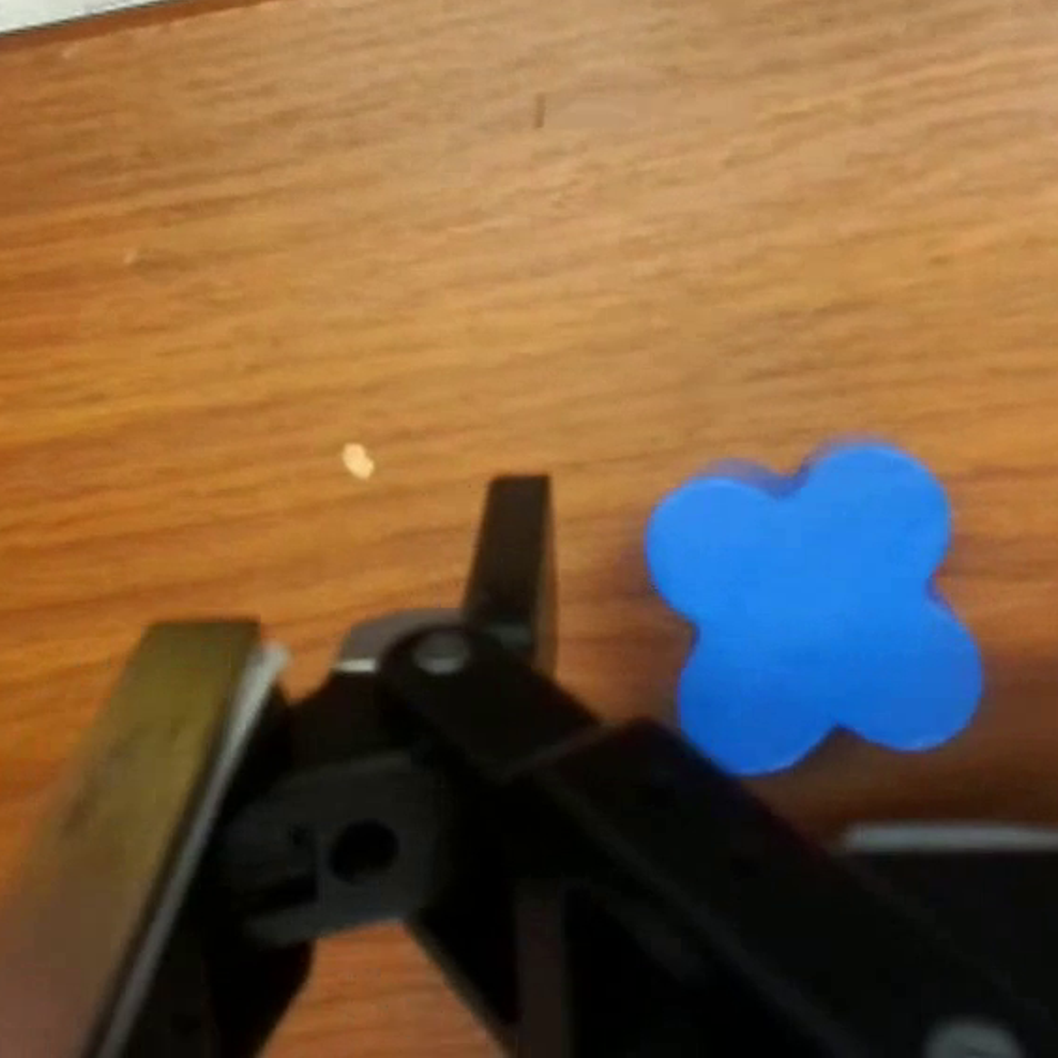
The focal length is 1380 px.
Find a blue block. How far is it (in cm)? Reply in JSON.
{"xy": [818, 608], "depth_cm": 16.8}
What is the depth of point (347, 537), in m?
0.214
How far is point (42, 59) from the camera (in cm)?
21.9
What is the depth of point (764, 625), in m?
0.169
